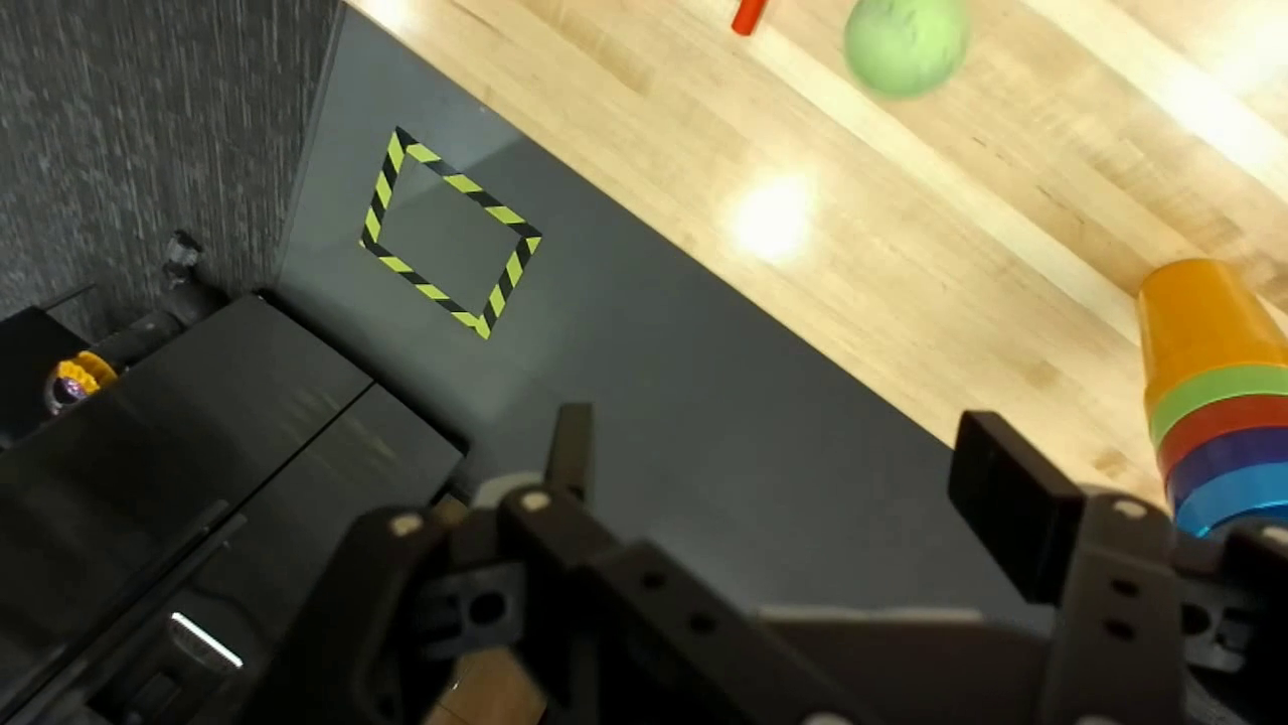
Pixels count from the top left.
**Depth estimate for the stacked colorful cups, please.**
42.1 cm.

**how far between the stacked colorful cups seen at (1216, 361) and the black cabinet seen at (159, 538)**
217.1 cm.

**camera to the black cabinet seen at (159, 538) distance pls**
187.0 cm.

